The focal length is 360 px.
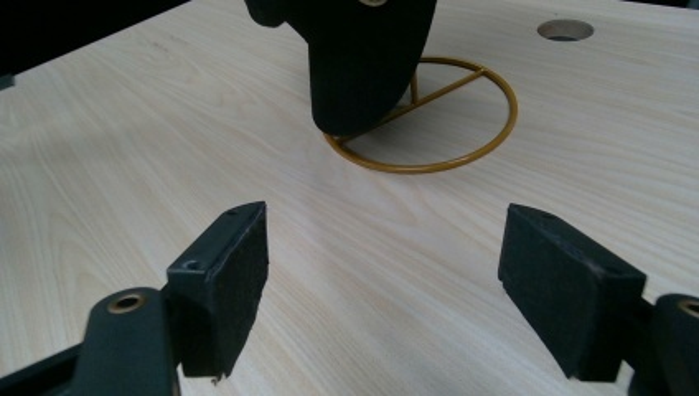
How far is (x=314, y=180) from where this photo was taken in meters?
0.262

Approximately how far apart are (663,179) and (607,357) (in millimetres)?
205

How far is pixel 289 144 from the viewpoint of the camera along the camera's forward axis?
0.969 ft

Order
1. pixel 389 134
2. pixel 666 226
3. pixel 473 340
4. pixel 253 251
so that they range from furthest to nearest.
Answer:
pixel 389 134 → pixel 666 226 → pixel 473 340 → pixel 253 251

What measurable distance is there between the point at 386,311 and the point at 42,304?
0.715 feet

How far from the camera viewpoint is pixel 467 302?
0.184 m

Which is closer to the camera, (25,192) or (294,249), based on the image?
(294,249)

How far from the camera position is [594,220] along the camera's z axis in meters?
0.204

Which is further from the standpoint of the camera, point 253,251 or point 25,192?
point 25,192

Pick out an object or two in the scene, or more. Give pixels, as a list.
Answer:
- gold wire stand (445, 88)

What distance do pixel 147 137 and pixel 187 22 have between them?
299 millimetres

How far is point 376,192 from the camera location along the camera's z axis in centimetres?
24.5

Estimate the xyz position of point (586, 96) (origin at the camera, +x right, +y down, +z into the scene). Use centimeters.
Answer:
(18.4, -7.8, 27.5)

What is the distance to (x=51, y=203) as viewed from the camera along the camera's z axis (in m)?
0.295

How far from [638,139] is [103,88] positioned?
0.538 metres

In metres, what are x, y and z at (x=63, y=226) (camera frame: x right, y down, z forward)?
(-0.219, 0.022, 0.272)

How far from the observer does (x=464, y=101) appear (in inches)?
11.65

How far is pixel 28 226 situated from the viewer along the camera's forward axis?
0.916ft
